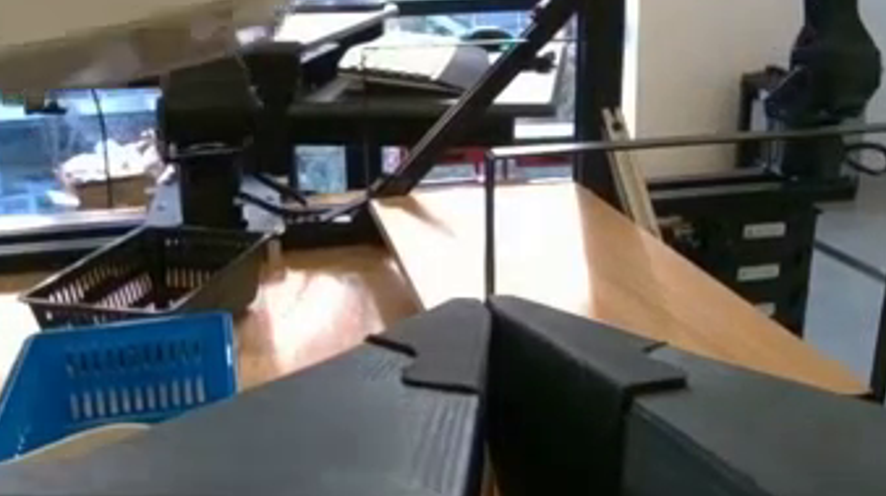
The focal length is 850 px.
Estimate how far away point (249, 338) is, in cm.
61.8
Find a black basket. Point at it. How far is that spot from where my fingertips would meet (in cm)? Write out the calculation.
Where the fingertips would meet: at (486, 340), depth ≈ 11.0 cm
Black basket: at (176, 270), depth ≈ 73.5 cm
Forward = object depth - fingertip depth = 73.5 - 11.0 = 62.5 cm
Right of the fingertips ≈ -21.1 cm
Down from the fingertips ≈ 4.8 cm
Total distance = √(forward² + right² + down²) = √(62.5² + (-21.1)² + 4.8²) = 66.1 cm
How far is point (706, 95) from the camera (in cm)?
367.6
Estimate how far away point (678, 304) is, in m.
0.552
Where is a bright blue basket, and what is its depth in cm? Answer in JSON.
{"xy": [124, 374], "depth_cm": 51.9}
